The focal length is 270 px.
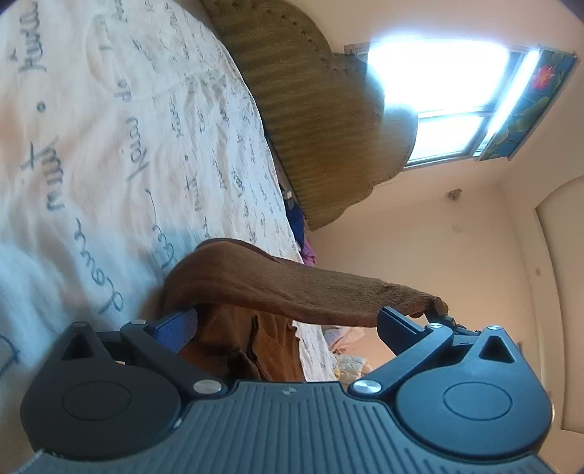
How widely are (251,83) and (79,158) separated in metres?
0.904

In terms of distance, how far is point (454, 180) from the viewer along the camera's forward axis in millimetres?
2127

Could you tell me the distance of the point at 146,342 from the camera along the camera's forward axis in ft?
0.256

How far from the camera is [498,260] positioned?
6.979ft

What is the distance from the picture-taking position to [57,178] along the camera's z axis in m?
0.081

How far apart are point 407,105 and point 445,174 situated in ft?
3.915

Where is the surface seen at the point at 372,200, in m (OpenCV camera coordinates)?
(0.760, -0.393, 2.308)

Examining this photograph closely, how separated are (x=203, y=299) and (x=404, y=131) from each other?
144.1cm

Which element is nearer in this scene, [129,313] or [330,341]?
[129,313]

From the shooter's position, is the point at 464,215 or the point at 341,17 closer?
the point at 341,17

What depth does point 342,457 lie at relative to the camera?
3.9 cm

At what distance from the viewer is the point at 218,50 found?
15.98 inches

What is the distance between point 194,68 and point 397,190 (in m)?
2.224

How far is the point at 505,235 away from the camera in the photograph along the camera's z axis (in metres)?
2.157

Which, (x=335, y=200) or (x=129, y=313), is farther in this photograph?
(x=335, y=200)

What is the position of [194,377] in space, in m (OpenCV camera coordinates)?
(-0.025, 0.036, 0.064)

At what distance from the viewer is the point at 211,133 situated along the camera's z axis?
0.269 metres
